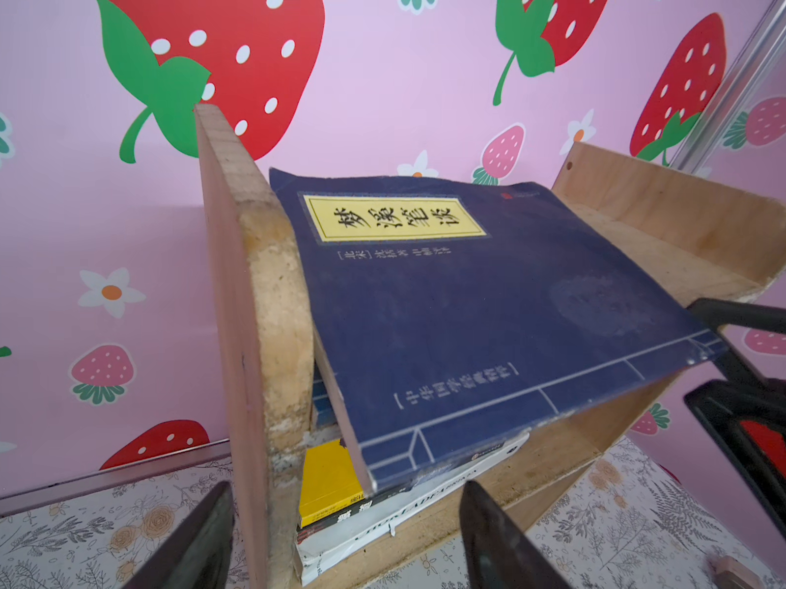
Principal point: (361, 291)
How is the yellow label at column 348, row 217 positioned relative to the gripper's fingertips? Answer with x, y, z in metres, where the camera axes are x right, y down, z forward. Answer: (0.000, -0.094, 0.069)
